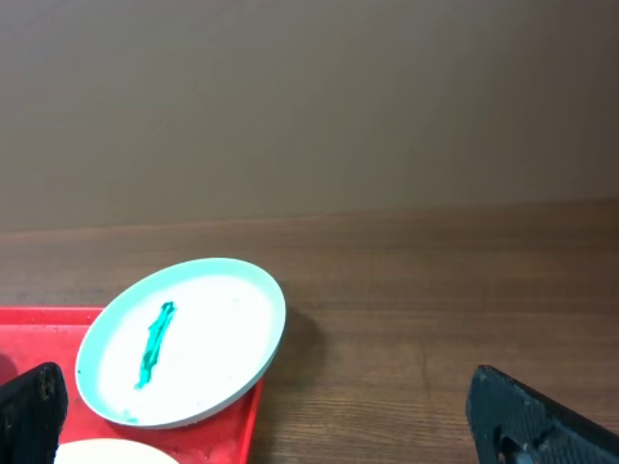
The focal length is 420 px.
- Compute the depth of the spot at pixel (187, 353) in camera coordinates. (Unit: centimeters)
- 35.0 centimeters
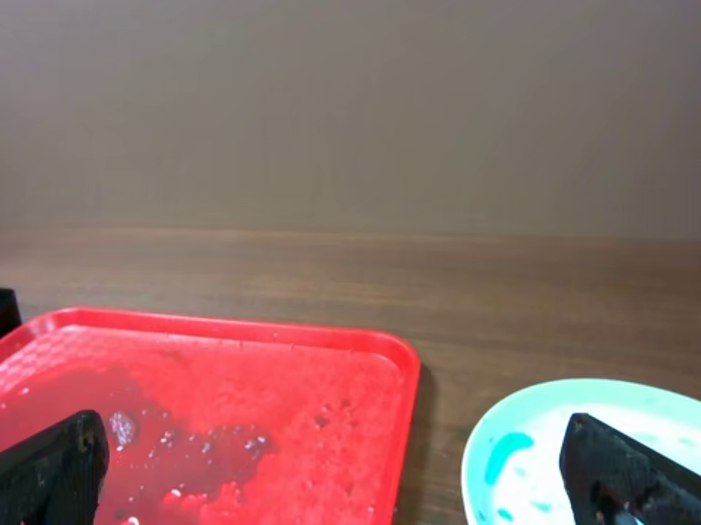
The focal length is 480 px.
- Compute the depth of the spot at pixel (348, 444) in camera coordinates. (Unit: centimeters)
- 32.0 centimeters
